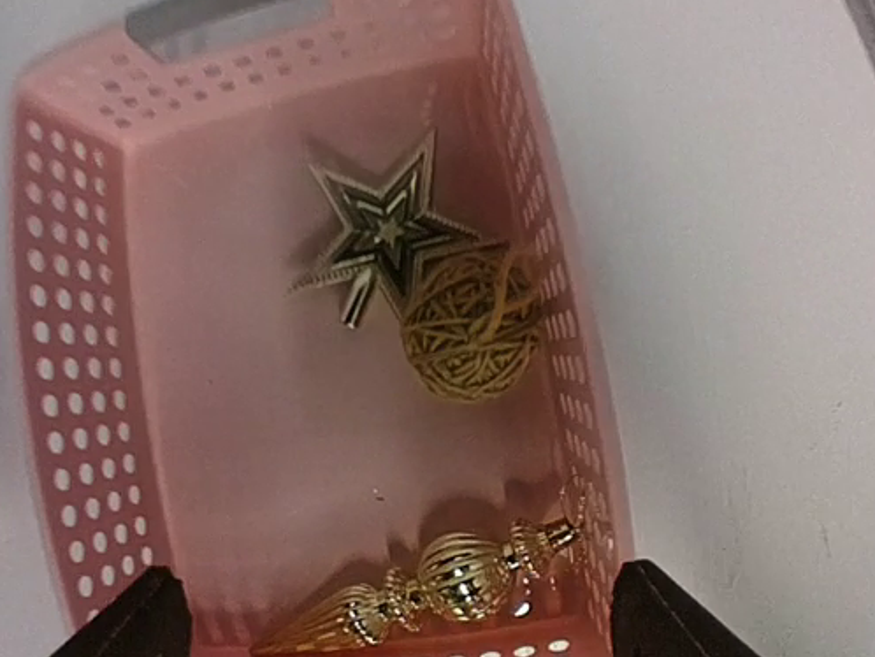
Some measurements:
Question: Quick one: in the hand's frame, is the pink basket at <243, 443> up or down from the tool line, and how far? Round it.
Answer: 9 centimeters down

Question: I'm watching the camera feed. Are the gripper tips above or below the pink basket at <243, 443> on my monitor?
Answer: below

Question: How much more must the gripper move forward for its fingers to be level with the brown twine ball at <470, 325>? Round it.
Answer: roughly 12 centimeters

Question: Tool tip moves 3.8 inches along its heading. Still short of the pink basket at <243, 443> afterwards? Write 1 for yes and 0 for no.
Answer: 1

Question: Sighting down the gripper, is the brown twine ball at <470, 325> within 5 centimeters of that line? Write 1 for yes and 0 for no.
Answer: 1

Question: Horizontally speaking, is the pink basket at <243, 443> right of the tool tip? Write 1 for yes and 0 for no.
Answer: 0

